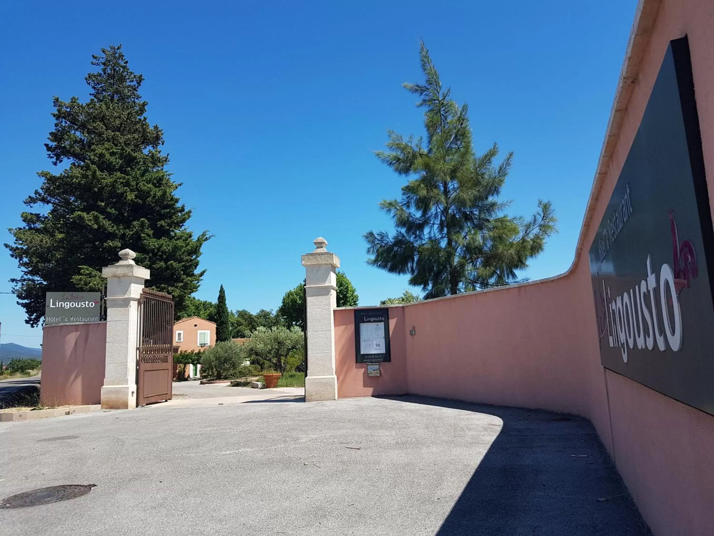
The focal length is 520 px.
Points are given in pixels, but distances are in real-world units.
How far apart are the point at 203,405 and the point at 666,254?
38.9 ft

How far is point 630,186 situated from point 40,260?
28663mm

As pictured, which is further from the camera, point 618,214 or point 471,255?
point 471,255

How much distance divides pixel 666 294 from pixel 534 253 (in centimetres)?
1489

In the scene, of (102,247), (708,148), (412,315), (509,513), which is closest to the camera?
(708,148)

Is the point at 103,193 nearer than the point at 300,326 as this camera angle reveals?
Yes

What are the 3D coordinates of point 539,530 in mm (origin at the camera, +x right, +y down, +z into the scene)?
(1353, 1938, 3834)

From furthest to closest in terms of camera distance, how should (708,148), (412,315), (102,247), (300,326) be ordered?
(300,326)
(102,247)
(412,315)
(708,148)

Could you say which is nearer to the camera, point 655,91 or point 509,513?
point 655,91

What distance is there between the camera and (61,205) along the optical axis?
28062 millimetres

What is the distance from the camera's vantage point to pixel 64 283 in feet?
83.6

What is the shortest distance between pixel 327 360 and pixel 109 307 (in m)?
5.63

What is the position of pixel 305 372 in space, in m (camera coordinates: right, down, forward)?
(-1.26, 2.54, 12.62)

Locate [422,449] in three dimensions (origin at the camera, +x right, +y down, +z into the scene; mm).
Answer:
(813, 2248, 6426)

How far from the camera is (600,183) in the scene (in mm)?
4879

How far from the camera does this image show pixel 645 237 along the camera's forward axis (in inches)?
106

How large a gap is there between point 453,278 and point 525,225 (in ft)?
9.67

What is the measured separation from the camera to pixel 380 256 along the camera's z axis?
57.4 ft

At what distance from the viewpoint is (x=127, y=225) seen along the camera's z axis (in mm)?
25328

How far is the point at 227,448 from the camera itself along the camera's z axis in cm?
691

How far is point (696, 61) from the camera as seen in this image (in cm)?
200

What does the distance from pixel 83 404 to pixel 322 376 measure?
6438 mm

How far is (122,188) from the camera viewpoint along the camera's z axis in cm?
2508
